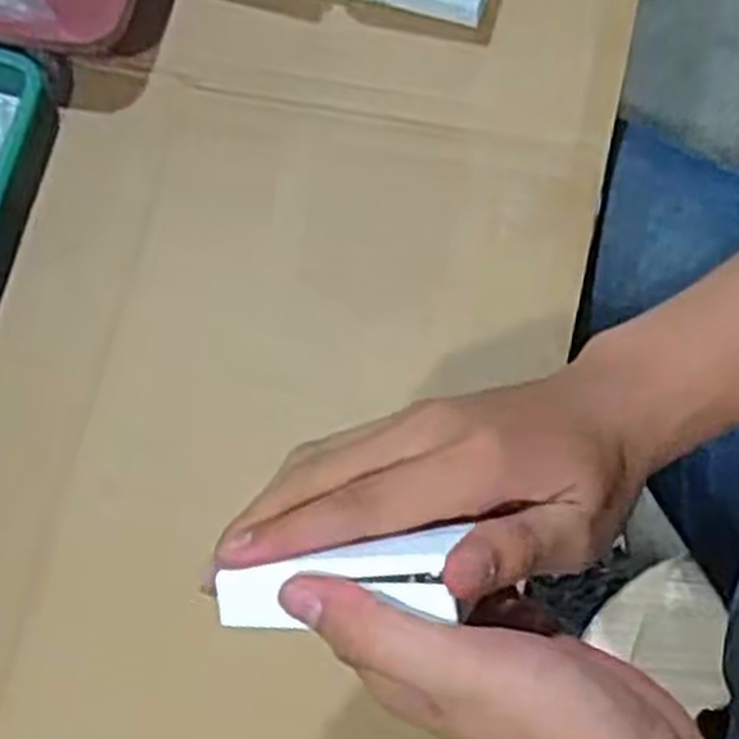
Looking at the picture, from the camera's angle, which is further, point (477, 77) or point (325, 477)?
point (477, 77)

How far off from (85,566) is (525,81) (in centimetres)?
41.1

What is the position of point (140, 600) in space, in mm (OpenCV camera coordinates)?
(-140, 142, 615)

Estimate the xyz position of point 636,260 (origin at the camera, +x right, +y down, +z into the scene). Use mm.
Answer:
(162, -65, 629)

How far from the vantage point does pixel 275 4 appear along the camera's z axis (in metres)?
0.683

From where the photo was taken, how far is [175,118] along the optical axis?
663 mm

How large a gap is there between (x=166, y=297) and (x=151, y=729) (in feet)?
0.858

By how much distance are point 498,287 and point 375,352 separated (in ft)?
0.276

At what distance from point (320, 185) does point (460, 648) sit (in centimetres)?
40.3

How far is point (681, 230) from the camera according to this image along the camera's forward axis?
627mm

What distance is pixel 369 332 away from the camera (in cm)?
63.1

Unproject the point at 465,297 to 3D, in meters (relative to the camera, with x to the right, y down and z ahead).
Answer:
(0.058, -0.043, 0.623)

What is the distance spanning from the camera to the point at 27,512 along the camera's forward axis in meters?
0.615

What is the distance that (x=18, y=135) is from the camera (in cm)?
65.2

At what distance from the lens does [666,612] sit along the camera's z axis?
2.028ft

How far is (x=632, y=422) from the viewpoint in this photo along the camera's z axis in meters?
0.381

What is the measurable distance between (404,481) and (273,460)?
297 millimetres

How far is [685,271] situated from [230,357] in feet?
0.927

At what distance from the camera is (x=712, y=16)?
152.2 cm

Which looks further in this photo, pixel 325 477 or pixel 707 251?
pixel 707 251
